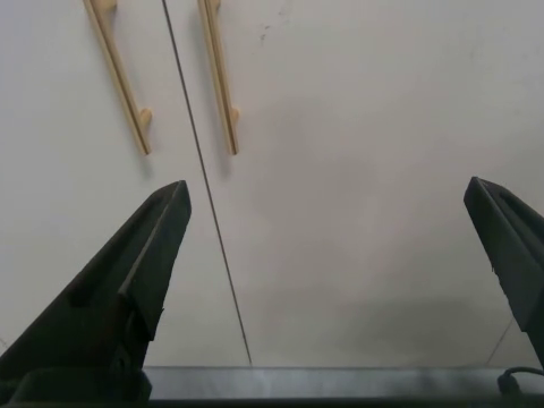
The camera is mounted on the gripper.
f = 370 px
the pale grey double cabinet doors at pixel (396, 170) camera distance: 0.36 m
point (265, 196) camera depth: 0.39 m
point (137, 177) distance from lens: 0.39 m
viewer distance to point (111, 200): 0.41 m
measured distance the pale grey double cabinet doors at pixel (396, 170) to point (111, 200): 0.30 m
